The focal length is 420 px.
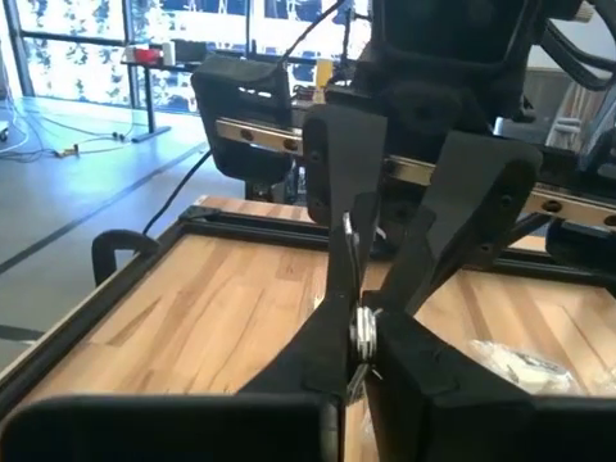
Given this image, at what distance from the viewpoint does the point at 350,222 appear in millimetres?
131

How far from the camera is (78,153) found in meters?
3.902

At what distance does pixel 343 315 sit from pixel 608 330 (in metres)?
0.642

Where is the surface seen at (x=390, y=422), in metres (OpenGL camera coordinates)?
(0.015, -0.035, -0.075)

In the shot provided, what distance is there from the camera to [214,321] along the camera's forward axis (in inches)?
20.73

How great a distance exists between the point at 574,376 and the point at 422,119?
0.476 m

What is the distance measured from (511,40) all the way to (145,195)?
3262 millimetres

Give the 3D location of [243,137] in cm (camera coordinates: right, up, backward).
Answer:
(-2.7, 3.8, -17.3)

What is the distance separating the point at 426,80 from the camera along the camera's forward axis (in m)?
0.145

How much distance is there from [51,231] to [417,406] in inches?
114.70

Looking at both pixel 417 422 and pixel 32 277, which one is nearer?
pixel 417 422

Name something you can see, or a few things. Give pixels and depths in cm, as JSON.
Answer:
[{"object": "slim silver tube", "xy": [359, 325], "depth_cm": 9.1}]

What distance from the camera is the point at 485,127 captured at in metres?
0.142

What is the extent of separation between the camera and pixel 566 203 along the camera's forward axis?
13.6cm

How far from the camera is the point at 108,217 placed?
9.016 feet

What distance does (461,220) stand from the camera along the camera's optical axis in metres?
0.127

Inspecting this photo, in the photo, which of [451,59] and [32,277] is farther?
[32,277]

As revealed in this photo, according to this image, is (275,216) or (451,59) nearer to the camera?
(451,59)
